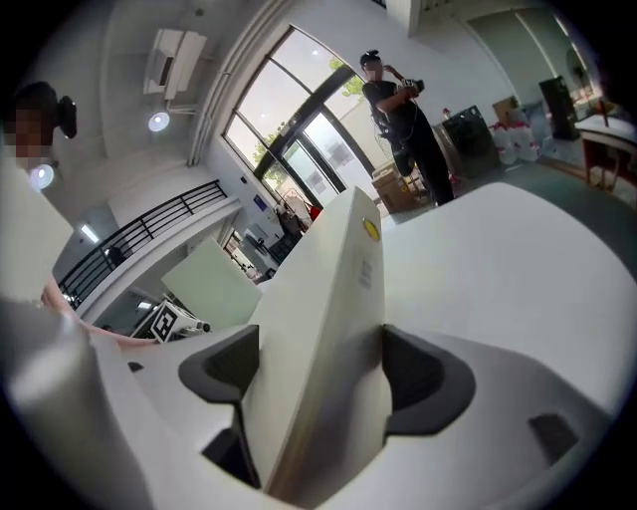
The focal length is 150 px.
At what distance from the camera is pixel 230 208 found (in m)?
4.073

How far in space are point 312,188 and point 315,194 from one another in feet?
0.545

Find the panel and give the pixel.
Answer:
[338,300]

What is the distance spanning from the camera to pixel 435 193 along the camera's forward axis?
1.190 metres

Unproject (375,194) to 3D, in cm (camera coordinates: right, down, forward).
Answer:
(126.0, -124.0, 305.0)

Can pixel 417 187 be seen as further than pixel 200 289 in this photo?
Yes

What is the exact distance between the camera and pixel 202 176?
152.53 inches

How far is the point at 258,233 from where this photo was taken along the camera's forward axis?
15.111 feet

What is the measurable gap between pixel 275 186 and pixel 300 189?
82.8cm

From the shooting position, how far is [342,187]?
10.588 feet

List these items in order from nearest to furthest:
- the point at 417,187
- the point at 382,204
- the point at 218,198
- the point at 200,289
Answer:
1. the point at 200,289
2. the point at 417,187
3. the point at 382,204
4. the point at 218,198

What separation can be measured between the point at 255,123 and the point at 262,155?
2.951 feet

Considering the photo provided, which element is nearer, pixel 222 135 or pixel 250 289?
pixel 250 289

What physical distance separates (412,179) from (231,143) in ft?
15.686

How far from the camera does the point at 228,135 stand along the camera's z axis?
11.225 feet

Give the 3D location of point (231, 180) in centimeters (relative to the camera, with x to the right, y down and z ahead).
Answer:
(-265.1, -215.1, 395.1)

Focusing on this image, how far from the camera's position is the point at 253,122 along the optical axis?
296.4cm

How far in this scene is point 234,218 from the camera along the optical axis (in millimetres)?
4861
